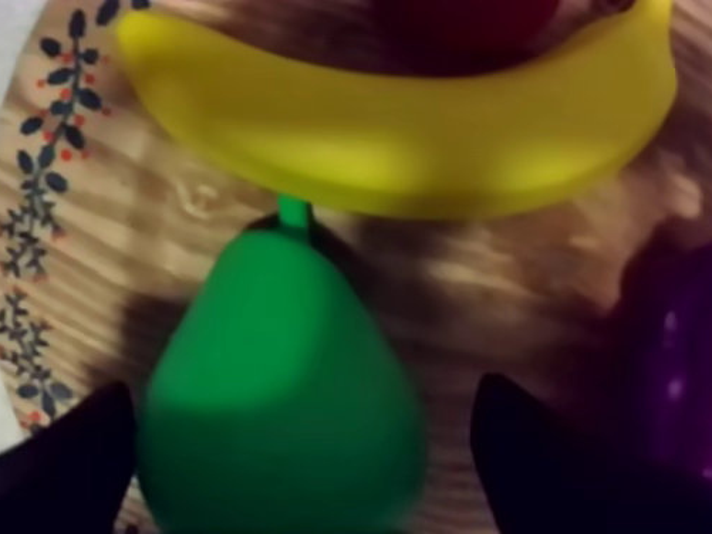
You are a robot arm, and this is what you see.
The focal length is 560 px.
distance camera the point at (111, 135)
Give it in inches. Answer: About 5.1 inches
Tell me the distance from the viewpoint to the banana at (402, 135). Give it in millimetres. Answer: About 104 millimetres
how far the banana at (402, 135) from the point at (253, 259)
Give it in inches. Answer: About 1.5 inches
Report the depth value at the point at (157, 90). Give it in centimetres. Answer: About 10.9 centimetres
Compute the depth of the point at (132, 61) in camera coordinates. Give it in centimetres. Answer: About 11.0 centimetres
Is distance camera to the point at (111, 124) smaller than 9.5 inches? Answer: Yes
